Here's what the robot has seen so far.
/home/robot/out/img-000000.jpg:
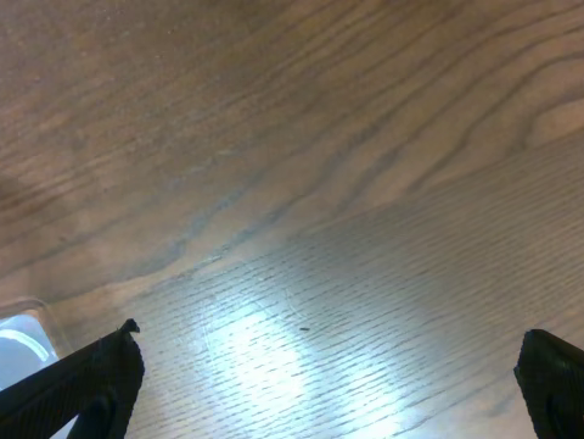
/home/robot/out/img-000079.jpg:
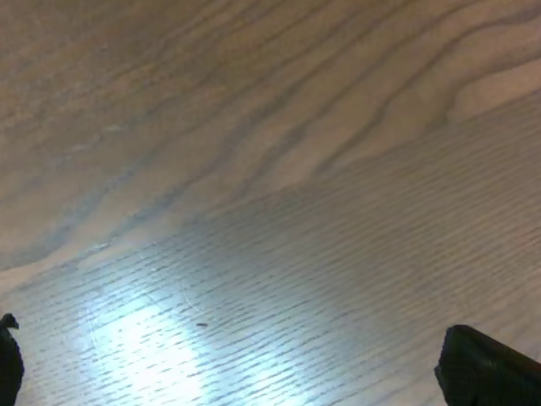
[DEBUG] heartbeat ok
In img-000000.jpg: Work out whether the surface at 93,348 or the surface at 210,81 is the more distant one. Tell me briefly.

Farther: the surface at 210,81

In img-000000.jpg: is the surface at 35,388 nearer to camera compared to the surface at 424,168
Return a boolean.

true

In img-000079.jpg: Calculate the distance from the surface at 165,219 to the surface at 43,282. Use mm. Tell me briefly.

It comes to 79 mm.

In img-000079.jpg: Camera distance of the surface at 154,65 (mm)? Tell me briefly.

About 221 mm.

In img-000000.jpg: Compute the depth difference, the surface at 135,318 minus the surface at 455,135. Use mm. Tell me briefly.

by 36 mm

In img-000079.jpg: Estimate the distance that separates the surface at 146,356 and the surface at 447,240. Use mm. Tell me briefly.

Somewhere around 191 mm.

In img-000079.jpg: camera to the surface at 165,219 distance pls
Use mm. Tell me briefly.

I'd estimate 240 mm.

